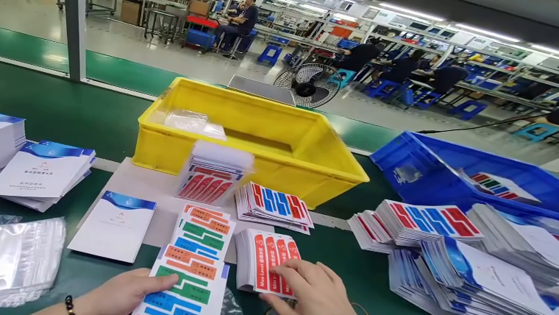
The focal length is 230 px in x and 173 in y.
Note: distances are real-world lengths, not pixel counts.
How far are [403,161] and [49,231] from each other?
3.322 feet

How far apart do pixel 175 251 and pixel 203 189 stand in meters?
0.16

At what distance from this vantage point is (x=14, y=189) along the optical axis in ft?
0.74

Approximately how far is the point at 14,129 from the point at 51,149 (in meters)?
0.07

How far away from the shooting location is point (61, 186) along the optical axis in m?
0.27

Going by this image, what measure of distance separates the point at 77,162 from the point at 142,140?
0.438 ft

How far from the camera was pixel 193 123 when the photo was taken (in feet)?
2.12

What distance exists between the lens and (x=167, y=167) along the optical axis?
0.49 m

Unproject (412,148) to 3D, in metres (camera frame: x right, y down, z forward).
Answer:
(0.385, -0.046, 0.958)

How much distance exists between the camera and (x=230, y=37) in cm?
454.7

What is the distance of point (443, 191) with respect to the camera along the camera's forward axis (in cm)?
84.8

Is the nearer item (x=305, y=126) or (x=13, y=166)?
(x=13, y=166)

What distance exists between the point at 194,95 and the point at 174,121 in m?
0.12

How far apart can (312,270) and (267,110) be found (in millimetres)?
536

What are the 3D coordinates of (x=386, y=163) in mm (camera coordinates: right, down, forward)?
(337, 23, 1021)

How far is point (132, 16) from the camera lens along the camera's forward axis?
3697 mm

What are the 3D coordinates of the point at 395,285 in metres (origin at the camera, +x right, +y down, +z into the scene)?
(0.191, 0.312, 0.575)

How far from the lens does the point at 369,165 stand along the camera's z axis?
107.4cm

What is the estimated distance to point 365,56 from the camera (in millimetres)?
5208
